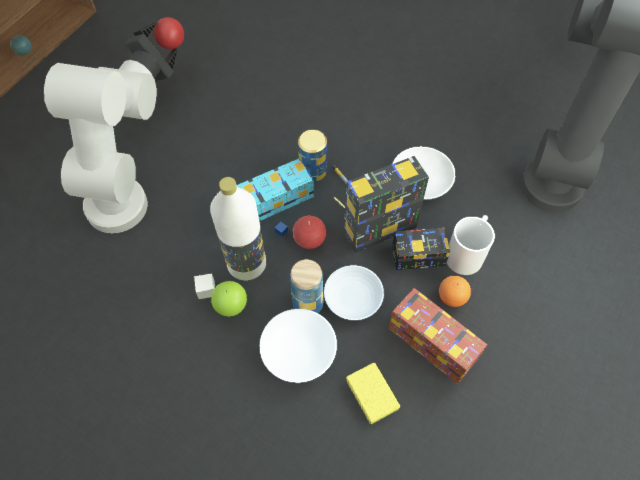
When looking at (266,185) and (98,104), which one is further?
(266,185)

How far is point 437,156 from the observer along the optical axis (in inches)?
58.97

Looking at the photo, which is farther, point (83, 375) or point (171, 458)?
point (83, 375)

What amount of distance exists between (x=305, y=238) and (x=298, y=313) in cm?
16.9

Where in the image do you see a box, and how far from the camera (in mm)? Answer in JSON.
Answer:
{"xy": [384, 203], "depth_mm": 1266}

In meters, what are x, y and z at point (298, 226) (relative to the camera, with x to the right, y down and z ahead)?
(-0.047, -0.030, 1.365)

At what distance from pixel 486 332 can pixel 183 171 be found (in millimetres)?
802

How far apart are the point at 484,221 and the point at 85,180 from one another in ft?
2.767

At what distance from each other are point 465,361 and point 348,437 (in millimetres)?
270

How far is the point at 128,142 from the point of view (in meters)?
1.562

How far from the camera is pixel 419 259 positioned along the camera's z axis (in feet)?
4.410

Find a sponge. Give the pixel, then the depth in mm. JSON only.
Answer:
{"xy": [372, 393], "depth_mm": 1220}

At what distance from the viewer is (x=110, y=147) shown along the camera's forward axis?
1.291 metres

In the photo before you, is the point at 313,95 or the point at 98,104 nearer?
the point at 98,104

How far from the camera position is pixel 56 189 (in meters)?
1.494

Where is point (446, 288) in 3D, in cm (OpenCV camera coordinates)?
(26.5, 10.2, 129.8)

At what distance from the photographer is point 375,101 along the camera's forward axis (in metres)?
1.622

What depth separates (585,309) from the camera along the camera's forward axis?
1331mm

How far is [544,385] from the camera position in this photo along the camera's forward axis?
1251 mm
